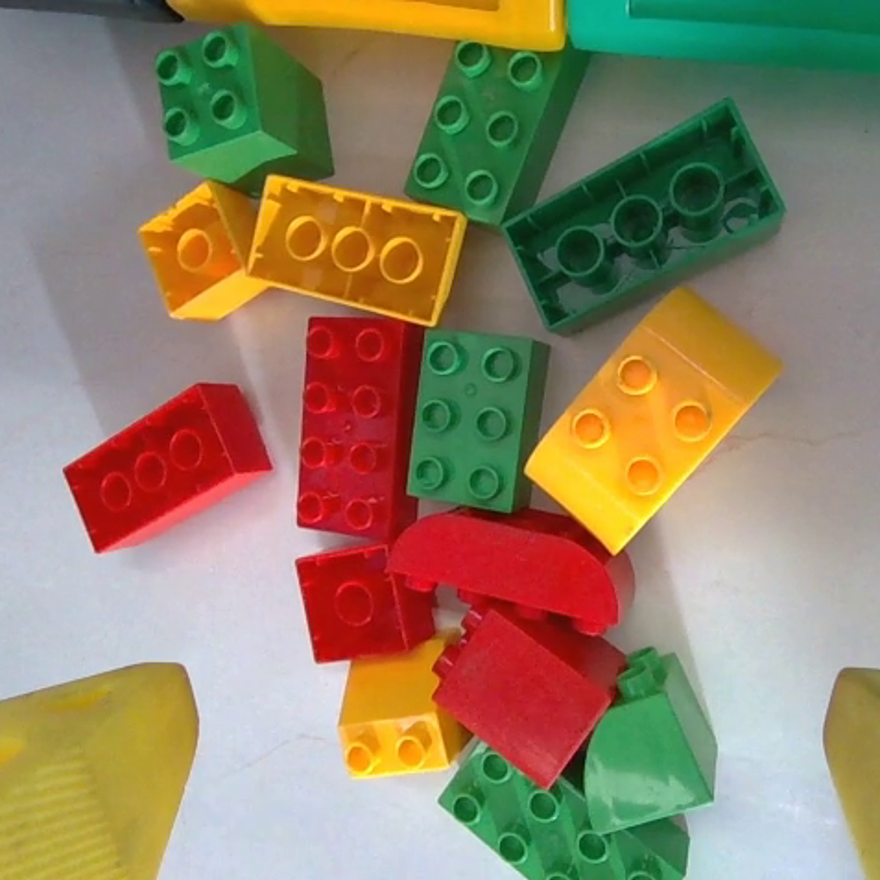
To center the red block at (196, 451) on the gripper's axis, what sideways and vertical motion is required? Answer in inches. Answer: Move the gripper 3.9 in to the left and 1.3 in down.
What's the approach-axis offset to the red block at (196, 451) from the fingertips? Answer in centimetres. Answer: Roughly 13.2 cm ahead of the tips.
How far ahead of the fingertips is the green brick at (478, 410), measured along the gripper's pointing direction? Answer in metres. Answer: Roughly 0.112 m.
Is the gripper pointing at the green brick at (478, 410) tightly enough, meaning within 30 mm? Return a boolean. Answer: true
